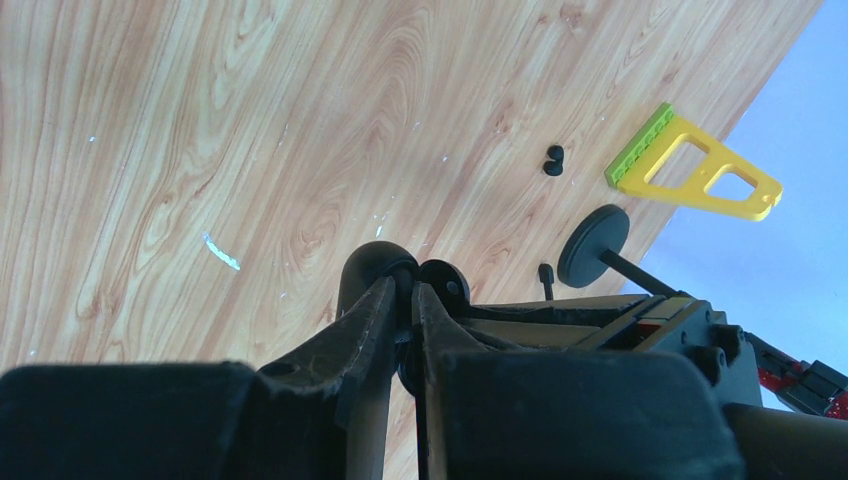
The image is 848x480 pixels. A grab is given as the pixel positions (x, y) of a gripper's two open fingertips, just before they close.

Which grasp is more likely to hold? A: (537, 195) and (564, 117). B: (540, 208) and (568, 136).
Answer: A

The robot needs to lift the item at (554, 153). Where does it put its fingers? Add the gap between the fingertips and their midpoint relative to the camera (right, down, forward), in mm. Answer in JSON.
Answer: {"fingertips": [[538, 160], [568, 156]], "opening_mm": 40, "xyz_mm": [119, -70, 380]}

